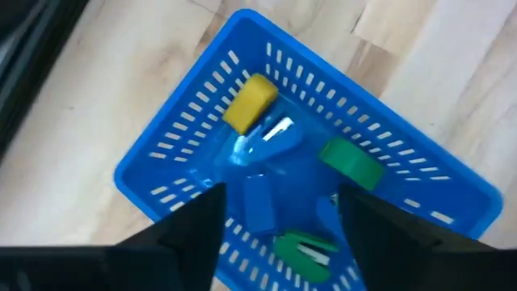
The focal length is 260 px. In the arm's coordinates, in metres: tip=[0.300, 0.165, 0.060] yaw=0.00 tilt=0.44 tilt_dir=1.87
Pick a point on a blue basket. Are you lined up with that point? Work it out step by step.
Blue basket: at (186, 156)
Going straight down, the gripper lands at: (289, 183)
Gap right in the picture ≈ -0.067 m
Gap up in the picture ≈ 0.018 m
Picture right, in the arm's axes = (cos(yaw), sin(yaw)) = (cos(0.00), sin(0.00)) = (1.000, 0.000)
Picture up, in the arm's axes = (-sin(yaw), cos(yaw)) = (0.000, 1.000)
Move = gap right × picture right + gap up × picture up = -0.067 × (1.000, 0.000) + 0.018 × (0.000, 1.000) = (-0.067, 0.018) m
New position = tip + move = (0.300, 0.165) + (-0.067, 0.018) = (0.233, 0.183) m
Distance to move = √((-0.067)² + 0.018²) = 0.069 m
Lined up (within 0.02 m)? 0.069 ≥ 0.02, so no
